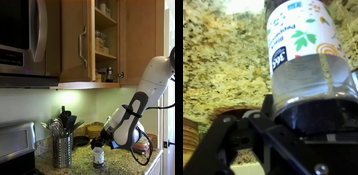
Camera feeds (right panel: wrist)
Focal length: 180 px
Prompt: How far are the white leaf-printed label at pixel <303, 31> and point <236, 134> from each other (metres)?
Response: Around 0.094 meters, point to point.

Prompt: What's the range from the camera to the white leaf-printed label at pixel <303, 31> (metres)?
Response: Depth: 0.142 meters.

Prompt: From where this photo was taken, how far away is point <334, 75> (metres)?
Response: Point <334, 75> sits about 0.125 meters away.

Prompt: Would you say point <214, 151> sits under 0.04 meters away from the camera? Write 1 for yes and 0 for no.
Response: 0

Prompt: Depth difference? point <253, 33> vs. point <236, 134>. Answer in metres.
Response: My estimate is 0.127 meters.

Prompt: Estimate the distance between the camera and point <354, 115>. Answer in metres.
Response: Roughly 0.112 meters.

Prompt: Camera-to-point <343, 60> range (metres)?
Response: 0.139 meters.

Prompt: Guess how far point <311, 16> is from the lens. Answer in metres.
Response: The depth is 0.149 meters.

